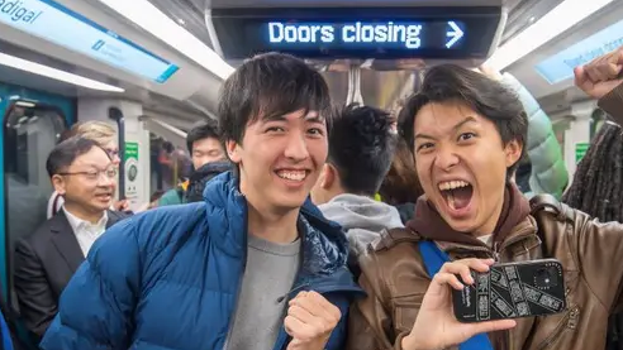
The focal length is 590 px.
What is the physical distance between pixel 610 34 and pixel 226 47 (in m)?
2.27

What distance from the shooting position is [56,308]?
3555mm

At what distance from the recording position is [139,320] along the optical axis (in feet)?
5.08

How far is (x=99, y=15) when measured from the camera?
326 centimetres

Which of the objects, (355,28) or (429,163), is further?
(355,28)

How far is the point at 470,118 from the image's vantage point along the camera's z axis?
61.4 inches

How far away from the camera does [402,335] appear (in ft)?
4.64

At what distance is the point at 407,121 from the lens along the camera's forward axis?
1732 mm

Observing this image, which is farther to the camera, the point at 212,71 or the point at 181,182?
the point at 181,182

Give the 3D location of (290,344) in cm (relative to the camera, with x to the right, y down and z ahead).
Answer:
(-5, 41, 138)

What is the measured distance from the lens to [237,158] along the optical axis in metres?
1.71

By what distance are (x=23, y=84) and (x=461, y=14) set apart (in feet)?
11.5

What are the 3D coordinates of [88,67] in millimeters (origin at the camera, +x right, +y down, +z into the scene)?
(-1475, -705, 4001)

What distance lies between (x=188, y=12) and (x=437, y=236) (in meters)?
1.99

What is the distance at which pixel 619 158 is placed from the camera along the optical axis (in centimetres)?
191

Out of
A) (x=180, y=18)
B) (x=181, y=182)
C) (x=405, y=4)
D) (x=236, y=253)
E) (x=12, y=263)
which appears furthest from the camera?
(x=181, y=182)

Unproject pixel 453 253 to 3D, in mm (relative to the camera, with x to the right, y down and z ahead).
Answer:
(385, 212, 1552)

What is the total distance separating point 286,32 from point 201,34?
4.00ft

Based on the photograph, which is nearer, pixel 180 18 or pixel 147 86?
pixel 180 18

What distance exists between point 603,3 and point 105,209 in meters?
3.17

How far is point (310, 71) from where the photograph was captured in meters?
1.72

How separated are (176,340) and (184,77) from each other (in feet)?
12.9

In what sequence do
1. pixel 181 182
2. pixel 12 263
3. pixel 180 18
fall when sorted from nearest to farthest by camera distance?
pixel 180 18 → pixel 12 263 → pixel 181 182
